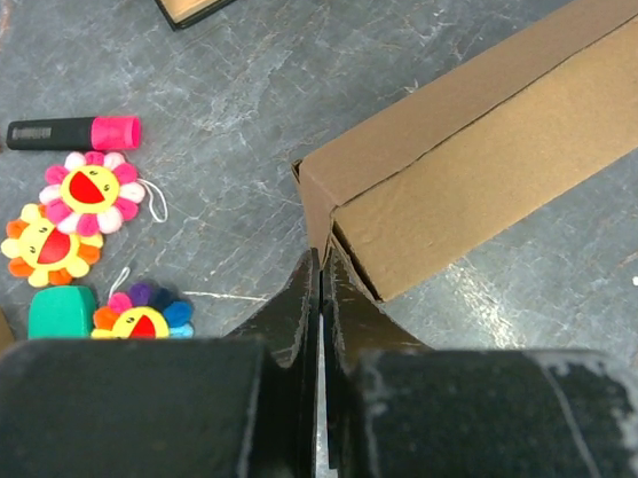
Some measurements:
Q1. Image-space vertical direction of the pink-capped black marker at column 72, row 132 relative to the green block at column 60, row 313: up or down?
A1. up

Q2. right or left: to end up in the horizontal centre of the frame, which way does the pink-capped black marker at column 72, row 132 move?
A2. right

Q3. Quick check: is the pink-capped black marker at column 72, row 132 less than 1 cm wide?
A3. No

